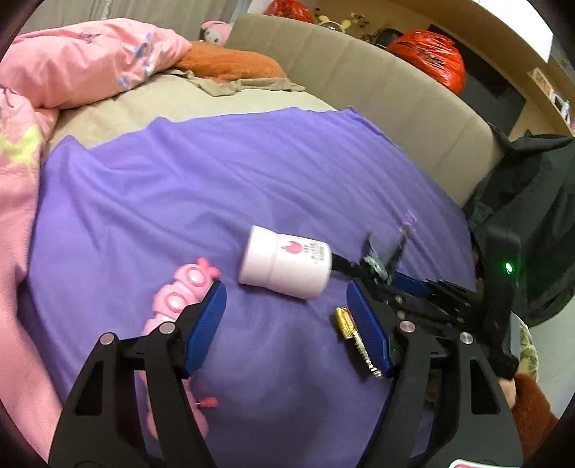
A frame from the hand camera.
What's the camera depth reading for pixel 428,223? Answer: around 0.377 m
Say the depth of pixel 287,217. Answer: around 0.241 m
what is distance between pixel 347,270 and the point at 287,266 Answer: around 0.075 m
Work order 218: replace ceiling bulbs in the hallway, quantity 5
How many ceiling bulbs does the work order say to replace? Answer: The work order says to replace 5 ceiling bulbs.
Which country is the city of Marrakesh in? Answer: Marrakesh is in Morocco.
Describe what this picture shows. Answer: A black gripper with blue-tipped fingers is over a purple sheet with a white cylindrical object, a pink toy and some dark items on it, and pink fabric lies along the left side.
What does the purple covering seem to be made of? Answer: Fabric
